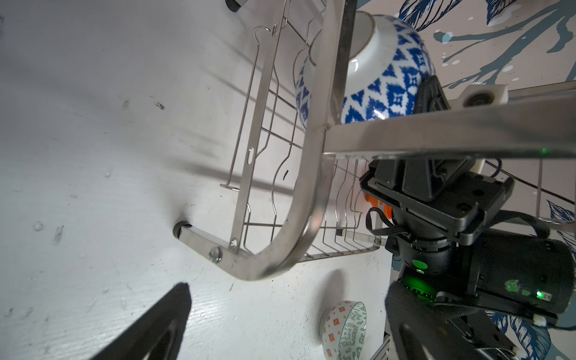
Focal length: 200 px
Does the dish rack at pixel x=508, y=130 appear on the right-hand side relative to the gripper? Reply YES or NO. YES.
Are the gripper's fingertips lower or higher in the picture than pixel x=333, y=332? Higher.
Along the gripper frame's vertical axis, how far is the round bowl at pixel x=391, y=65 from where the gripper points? Up 0.088 metres.
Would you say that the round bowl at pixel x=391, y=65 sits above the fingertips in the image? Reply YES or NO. YES.
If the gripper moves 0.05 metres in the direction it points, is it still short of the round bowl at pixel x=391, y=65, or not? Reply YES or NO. YES.
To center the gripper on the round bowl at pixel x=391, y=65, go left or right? Right.
